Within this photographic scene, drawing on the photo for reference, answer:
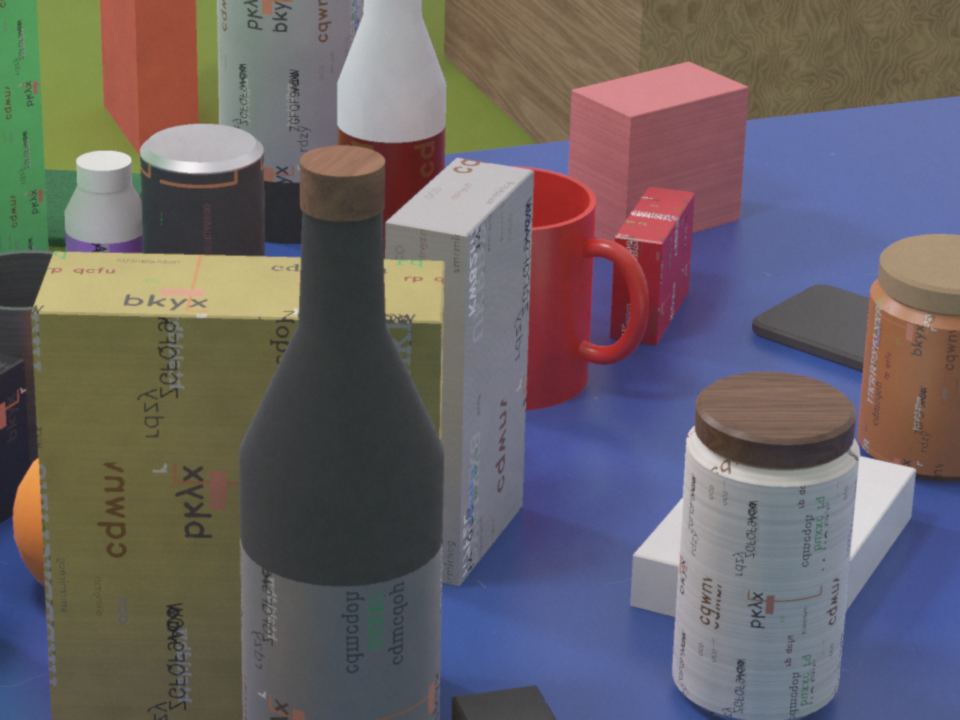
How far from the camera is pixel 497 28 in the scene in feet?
12.187

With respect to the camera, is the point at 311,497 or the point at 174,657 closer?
the point at 311,497

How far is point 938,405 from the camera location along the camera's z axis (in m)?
1.392

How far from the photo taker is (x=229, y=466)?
1124 millimetres

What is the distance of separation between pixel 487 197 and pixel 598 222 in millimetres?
422

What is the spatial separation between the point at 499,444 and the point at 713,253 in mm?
388

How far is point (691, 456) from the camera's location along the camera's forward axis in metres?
1.174

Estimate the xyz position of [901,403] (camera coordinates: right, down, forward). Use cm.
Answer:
(21.3, 2.2, 140.0)

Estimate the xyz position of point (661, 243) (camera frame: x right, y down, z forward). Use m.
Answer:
(0.100, -0.064, 1.529)

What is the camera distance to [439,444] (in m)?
1.024

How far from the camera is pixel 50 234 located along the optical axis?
1584 millimetres

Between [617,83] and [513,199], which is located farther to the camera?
[617,83]

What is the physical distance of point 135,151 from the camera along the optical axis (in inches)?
141.01

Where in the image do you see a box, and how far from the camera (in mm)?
[658,258], 1533 mm

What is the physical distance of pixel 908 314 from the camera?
4.538 ft

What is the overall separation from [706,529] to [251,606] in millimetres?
230

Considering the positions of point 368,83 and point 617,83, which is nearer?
point 368,83

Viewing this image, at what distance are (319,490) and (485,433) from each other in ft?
1.039
